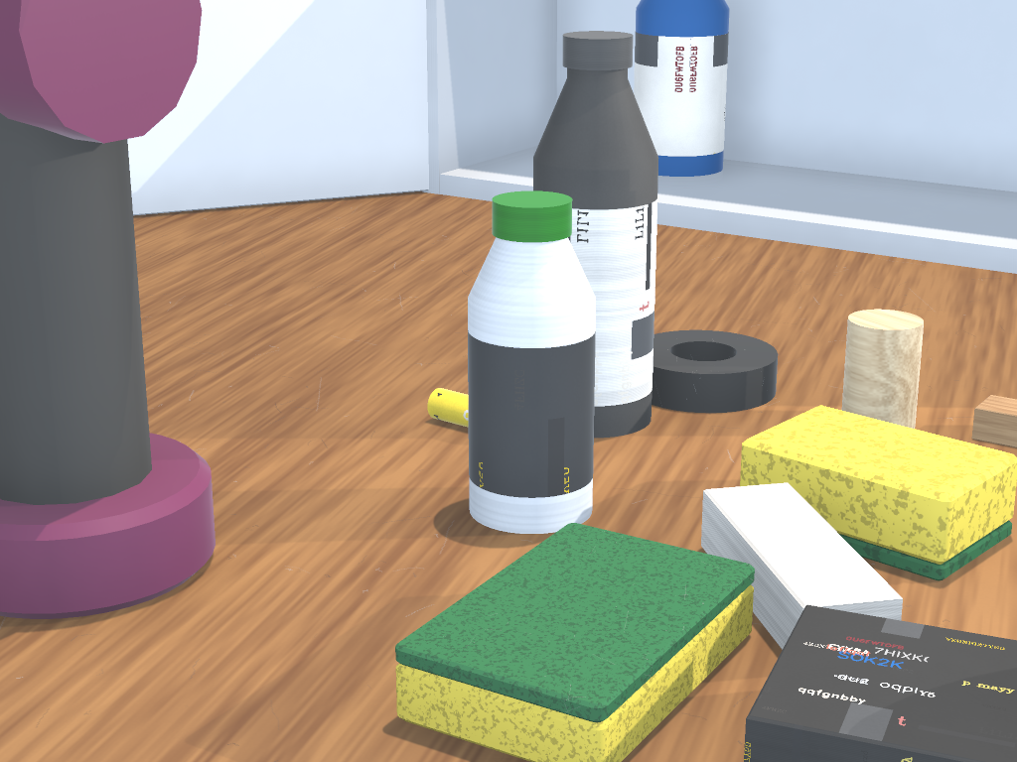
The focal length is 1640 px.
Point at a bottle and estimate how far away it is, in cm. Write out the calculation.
Pixel: (608, 216)
Endpoints: (595, 31), (595, 437)
Apparent span = 437 - 31 = 406 px
True span ≈ 17.6 cm
Distance from the camera = focal length * true span / apparent span = 1640 * 17.6 / 406 = 71.1 cm
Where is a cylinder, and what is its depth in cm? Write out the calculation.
Pixel: (883, 365)
Endpoints: (845, 364), (919, 370)
Apparent span = sqrt((919 - 845)^2 + (370 - 364)^2) = 74 px
True span ≈ 3.2 cm
Distance from the camera = focal length * true span / apparent span = 1640 * 3.2 / 74 = 70.9 cm
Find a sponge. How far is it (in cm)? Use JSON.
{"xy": [890, 487], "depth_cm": 59.4}
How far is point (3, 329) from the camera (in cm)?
55.0
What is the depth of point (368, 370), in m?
0.822
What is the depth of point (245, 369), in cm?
82.3
